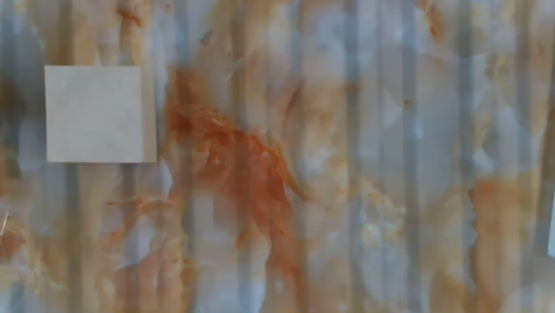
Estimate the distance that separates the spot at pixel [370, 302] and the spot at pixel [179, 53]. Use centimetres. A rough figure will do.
22
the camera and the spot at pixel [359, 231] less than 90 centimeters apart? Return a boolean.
true
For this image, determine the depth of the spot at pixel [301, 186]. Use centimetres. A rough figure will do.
45
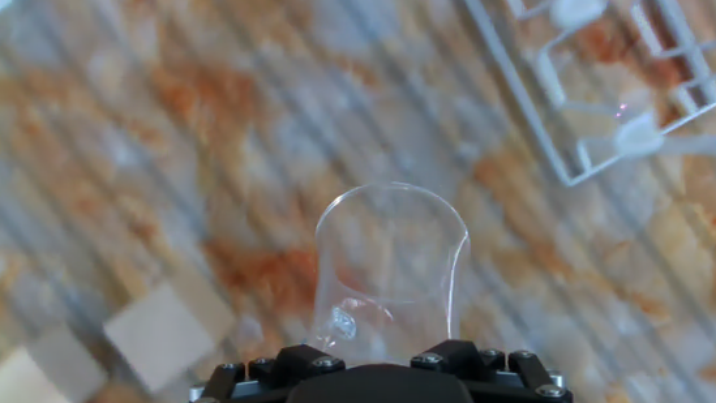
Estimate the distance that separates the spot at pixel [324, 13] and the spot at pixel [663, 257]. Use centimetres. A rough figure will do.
34
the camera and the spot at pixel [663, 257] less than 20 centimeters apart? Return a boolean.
false
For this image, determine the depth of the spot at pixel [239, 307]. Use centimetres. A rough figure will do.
49
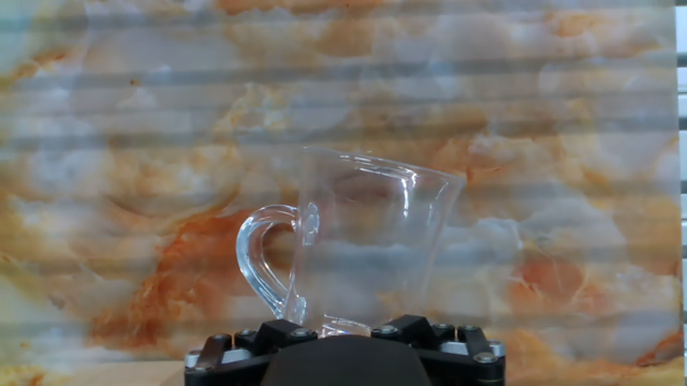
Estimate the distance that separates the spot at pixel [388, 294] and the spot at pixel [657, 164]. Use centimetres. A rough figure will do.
19
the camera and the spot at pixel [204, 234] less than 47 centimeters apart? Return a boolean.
true
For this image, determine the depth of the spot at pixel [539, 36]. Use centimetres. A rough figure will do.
31
